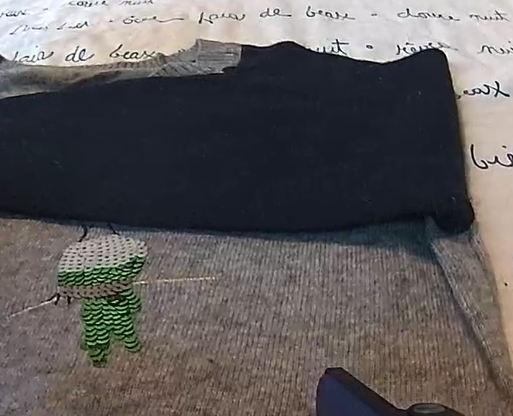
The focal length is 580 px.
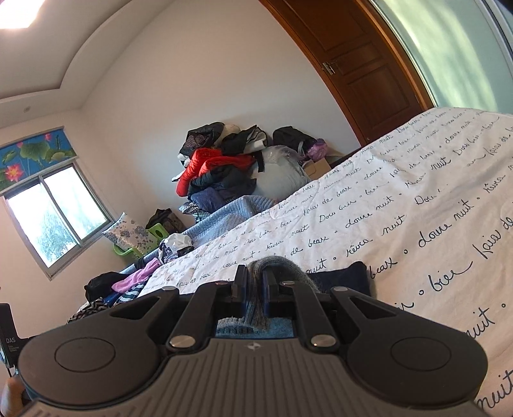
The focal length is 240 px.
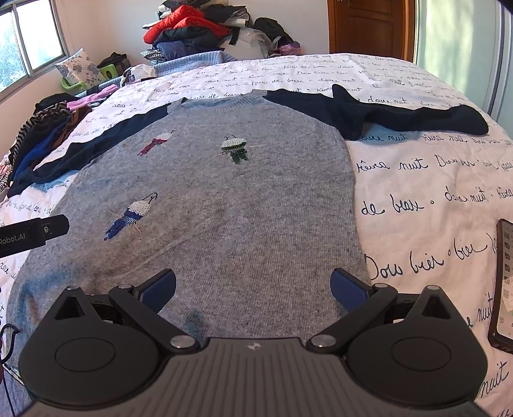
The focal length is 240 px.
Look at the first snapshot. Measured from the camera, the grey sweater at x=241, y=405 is 163 millimeters away.
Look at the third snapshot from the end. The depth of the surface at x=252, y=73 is 328 millimeters.
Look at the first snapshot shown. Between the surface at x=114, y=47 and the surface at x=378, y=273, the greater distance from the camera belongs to the surface at x=114, y=47.
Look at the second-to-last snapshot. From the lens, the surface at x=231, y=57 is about 2088 millimeters away.
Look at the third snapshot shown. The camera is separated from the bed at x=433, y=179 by 225 millimeters.
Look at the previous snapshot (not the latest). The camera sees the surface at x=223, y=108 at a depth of 2315 millimeters.
